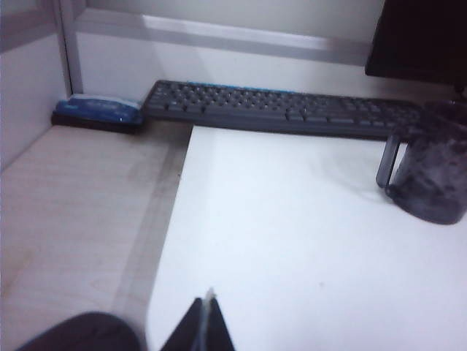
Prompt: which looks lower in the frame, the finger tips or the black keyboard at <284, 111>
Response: the finger tips

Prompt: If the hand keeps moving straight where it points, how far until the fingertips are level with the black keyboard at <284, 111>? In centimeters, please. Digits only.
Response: 39.0

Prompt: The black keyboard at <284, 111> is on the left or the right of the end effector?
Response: right

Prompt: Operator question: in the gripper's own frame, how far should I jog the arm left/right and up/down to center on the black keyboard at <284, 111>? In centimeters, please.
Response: right 7.0, down 6.8

